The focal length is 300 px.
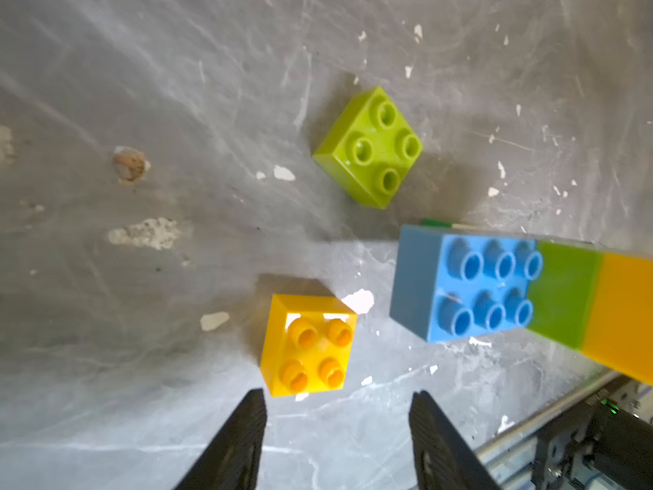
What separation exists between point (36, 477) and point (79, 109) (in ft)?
0.363

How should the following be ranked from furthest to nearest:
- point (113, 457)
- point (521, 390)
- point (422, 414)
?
1. point (521, 390)
2. point (113, 457)
3. point (422, 414)

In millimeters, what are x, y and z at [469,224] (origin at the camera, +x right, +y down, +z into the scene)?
(85, -11, 173)

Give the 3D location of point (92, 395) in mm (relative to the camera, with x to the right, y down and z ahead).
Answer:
(-79, 47, 102)

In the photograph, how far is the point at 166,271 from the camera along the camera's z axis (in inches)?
4.13

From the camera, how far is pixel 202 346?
115 millimetres

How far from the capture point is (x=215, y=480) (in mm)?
62

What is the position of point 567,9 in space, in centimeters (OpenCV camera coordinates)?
(15.2, -13.9, 18.0)

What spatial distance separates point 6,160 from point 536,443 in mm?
377

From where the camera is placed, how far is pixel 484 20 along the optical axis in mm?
151

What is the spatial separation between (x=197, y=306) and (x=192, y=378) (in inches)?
1.08

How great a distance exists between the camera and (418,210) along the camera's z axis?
153mm

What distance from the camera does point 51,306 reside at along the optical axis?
9.3 cm

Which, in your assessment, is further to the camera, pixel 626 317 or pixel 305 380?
pixel 305 380

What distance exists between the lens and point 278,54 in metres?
0.109

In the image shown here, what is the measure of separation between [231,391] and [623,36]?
346 mm

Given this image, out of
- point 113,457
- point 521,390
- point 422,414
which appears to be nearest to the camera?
point 422,414

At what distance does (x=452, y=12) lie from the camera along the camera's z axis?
0.141 metres

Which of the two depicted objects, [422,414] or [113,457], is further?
[113,457]

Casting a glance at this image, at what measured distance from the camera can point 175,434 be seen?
0.383 ft

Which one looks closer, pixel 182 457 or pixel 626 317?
pixel 626 317

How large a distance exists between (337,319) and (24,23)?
12.4 cm

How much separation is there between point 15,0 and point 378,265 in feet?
0.476
